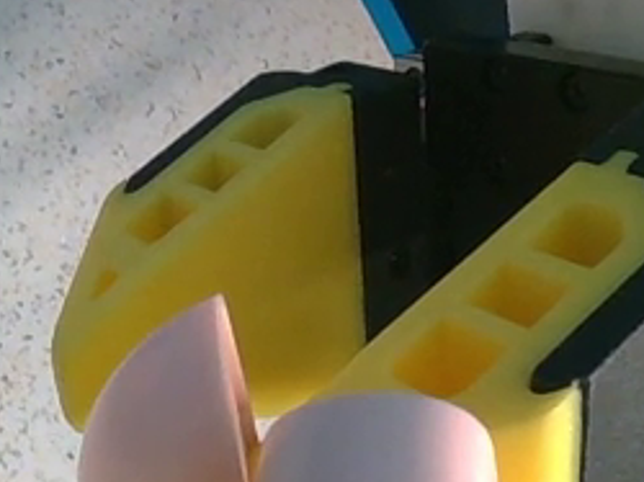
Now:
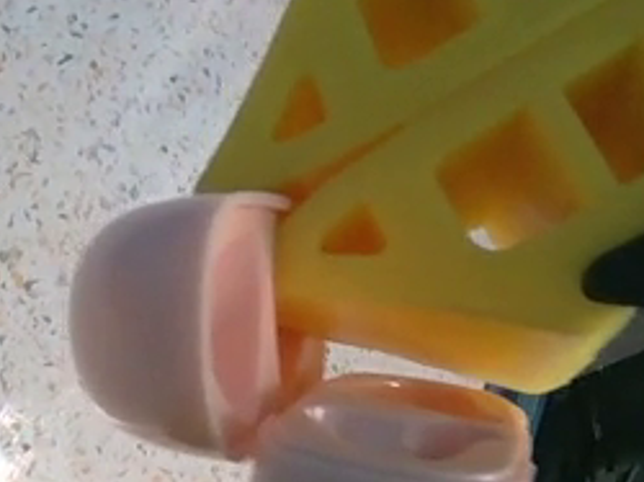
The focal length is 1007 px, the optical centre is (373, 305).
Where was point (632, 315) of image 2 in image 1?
moved
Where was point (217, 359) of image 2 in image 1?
moved
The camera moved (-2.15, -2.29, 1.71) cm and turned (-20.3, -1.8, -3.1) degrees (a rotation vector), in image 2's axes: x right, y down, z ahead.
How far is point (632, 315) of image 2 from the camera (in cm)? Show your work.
In image 1: it moved, so can't triangulate
Depth ≈ 8.2 cm
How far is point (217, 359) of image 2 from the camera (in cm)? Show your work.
In image 1: it moved, so can't triangulate
Depth ≈ 8.0 cm
